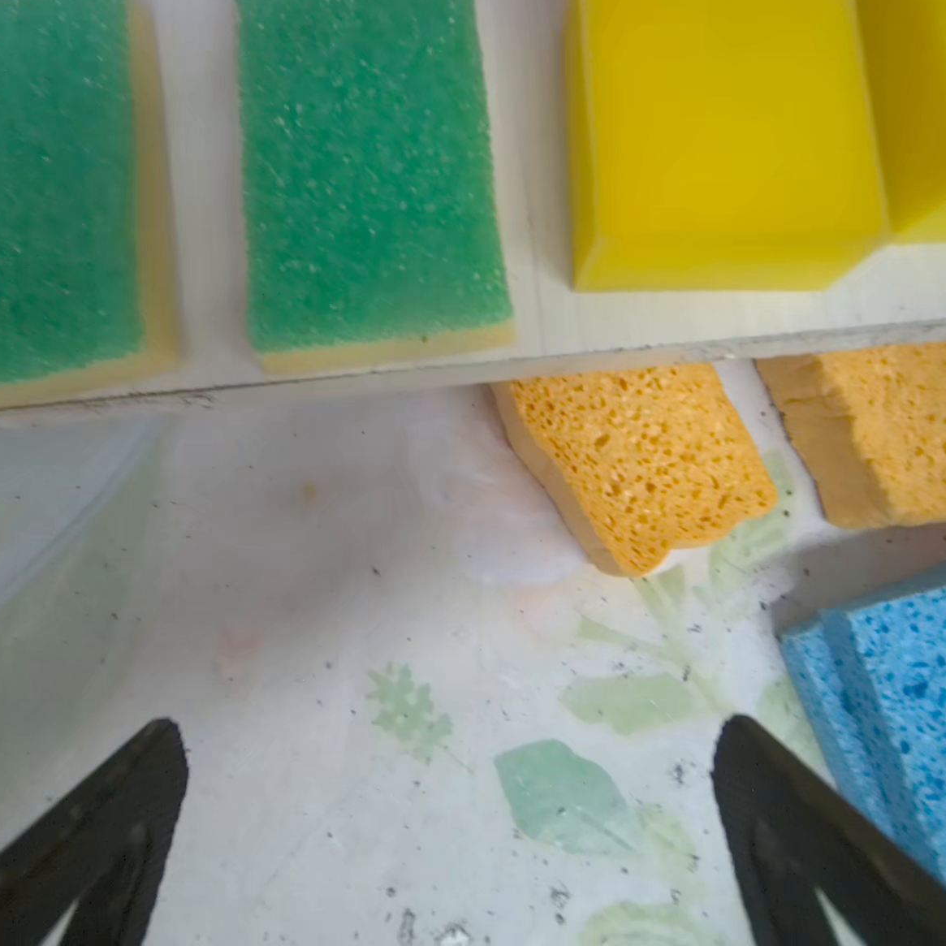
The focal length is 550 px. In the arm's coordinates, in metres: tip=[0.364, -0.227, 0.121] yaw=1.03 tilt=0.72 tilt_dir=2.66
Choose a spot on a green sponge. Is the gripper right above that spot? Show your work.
Green sponge: pixel (371, 220)
Spot straight below the gripper: (462, 670)
Error right in the picture ≈ -0.019 m
Error up in the picture ≈ 0.112 m
Picture right, in the arm's axes = (cos(yaw), sin(yaw)) = (cos(1.03), sin(1.03)) = (0.515, 0.857)
Picture up, in the arm's axes = (-sin(yaw), cos(yaw)) = (-0.857, 0.515)
Move = error right · picture right + error up · picture up = -0.019 · (0.515, 0.857) + 0.112 · (-0.857, 0.515) = (-0.106, 0.041) m
Target = tip + move = (0.364, -0.227) + (-0.106, 0.041) = (0.258, -0.186) m
Distance to move = √((-0.106)² + 0.041²) = 0.114 m
Lined up (within 0.02 m)? 0.114 ≥ 0.02, so no
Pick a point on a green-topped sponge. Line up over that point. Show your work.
Green-topped sponge: pixel (25, 244)
Spot straight below the gripper: (462, 670)
Error right in the picture ≈ -0.110 m
Error up in the picture ≈ 0.109 m
Picture right, in the arm's axes = (cos(yaw), sin(yaw)) = (cos(1.03), sin(1.03)) = (0.515, 0.857)
Picture up, in the arm's axes = (-sin(yaw), cos(yaw)) = (-0.857, 0.515)
Move = error right · picture right + error up · picture up = -0.110 · (0.515, 0.857) + 0.109 · (-0.857, 0.515) = (-0.150, -0.038) m
Target = tip + move = (0.364, -0.227) + (-0.150, -0.038) = (0.214, -0.265) m
Distance to move = √((-0.150)² + (-0.038)²) = 0.155 m
Lined up already (within 0.02 m)? 0.155 ≥ 0.02, so no
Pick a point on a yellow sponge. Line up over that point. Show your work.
Yellow sponge: pixel (902, 433)
Spot straight below the gripper: (462, 670)
Error right in the picture ≈ 0.146 m
Error up in the picture ≈ 0.071 m
Picture right, in the arm's axes = (cos(yaw), sin(yaw)) = (cos(1.03), sin(1.03)) = (0.515, 0.857)
Picture up, in the arm's axes = (-sin(yaw), cos(yaw)) = (-0.857, 0.515)
Move = error right · picture right + error up · picture up = 0.146 · (0.515, 0.857) + 0.071 · (-0.857, 0.515) = (0.014, 0.162) m
Target = tip + move = (0.364, -0.227) + (0.014, 0.162) = (0.378, -0.065) m
Distance to move = √(0.014² + 0.162²) = 0.163 m
Lined up already (within 0.02 m)? 0.163 ≥ 0.02, so no
